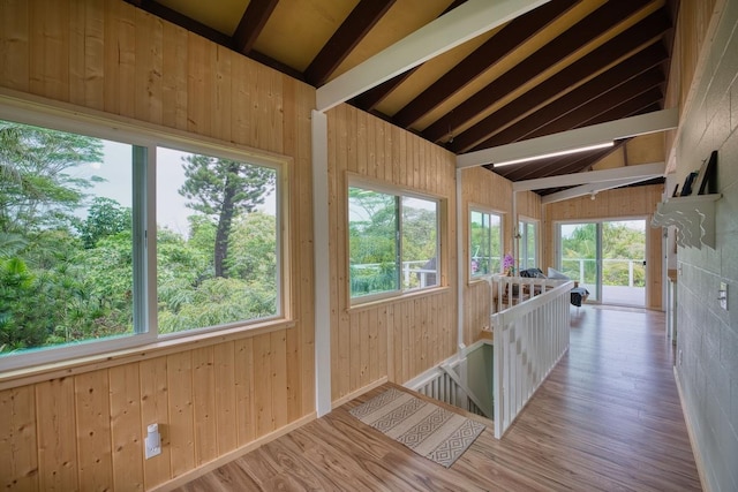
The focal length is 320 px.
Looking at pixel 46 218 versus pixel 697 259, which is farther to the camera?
pixel 697 259

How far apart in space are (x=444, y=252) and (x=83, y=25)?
12.2ft

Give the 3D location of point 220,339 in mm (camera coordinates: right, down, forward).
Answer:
(-960, 605, 2051)

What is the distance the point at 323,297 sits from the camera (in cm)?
262

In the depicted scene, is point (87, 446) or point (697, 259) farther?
point (697, 259)

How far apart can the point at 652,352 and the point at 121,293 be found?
5555 mm

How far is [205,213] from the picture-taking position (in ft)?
6.86

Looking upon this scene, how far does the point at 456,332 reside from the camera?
14.3 ft

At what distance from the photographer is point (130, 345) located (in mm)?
1751

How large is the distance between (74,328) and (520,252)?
731cm

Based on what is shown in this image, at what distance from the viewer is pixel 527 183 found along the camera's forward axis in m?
6.09

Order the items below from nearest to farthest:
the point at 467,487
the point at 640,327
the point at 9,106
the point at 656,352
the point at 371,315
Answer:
the point at 9,106 < the point at 467,487 < the point at 371,315 < the point at 656,352 < the point at 640,327

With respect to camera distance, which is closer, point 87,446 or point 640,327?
point 87,446

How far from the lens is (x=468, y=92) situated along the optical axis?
3.34m

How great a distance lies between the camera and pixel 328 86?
249 cm

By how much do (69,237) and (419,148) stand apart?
3.23 meters

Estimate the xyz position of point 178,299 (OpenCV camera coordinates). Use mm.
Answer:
(-1187, 330, 1970)

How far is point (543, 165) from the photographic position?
18.6ft

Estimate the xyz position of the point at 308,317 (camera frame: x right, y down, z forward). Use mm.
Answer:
(-489, 577, 2557)

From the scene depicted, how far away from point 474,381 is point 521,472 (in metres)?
2.84

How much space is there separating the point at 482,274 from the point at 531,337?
251cm

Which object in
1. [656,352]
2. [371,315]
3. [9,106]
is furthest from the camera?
[656,352]

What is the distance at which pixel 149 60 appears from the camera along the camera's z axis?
5.85ft
